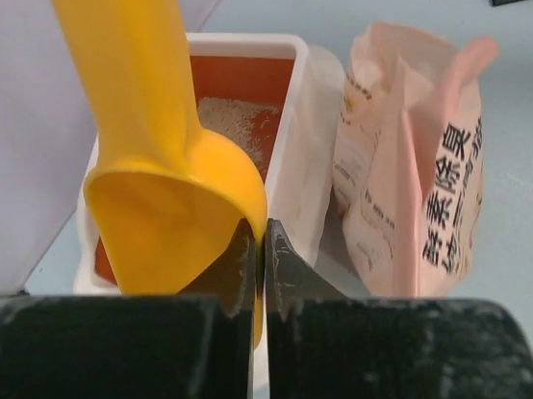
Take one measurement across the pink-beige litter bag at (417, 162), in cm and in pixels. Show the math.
Real span ~ 12.9 cm
Edge pixels: (335, 154), (482, 169)
Span in pixels = sqrt((482 - 335)**2 + (169 - 154)**2) = 148 px
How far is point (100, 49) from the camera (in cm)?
9.4
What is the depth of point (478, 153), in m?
0.30
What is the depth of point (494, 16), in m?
0.48
